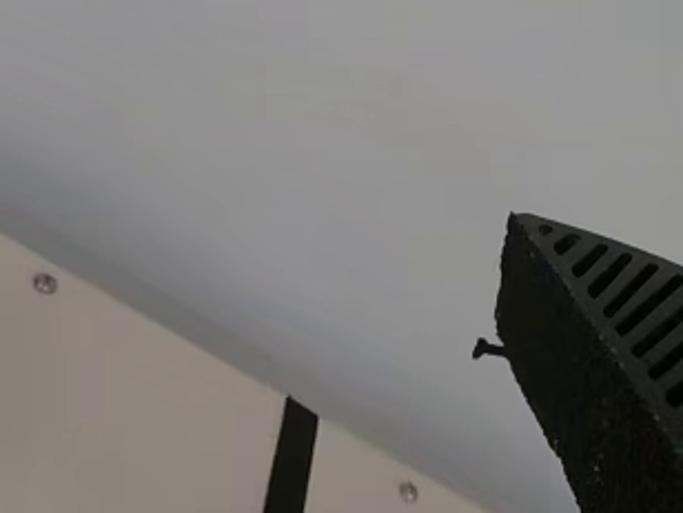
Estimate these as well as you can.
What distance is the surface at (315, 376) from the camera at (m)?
It's roughly 0.579 metres from the lens.
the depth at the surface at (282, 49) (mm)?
Its depth is about 472 millimetres.
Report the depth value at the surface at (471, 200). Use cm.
51.2 centimetres, roughly.
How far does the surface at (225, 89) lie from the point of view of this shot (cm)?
Roughly 48.6 centimetres.
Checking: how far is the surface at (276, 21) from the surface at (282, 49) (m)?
About 0.016 metres, straight-line.
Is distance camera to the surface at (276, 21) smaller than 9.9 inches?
Nope
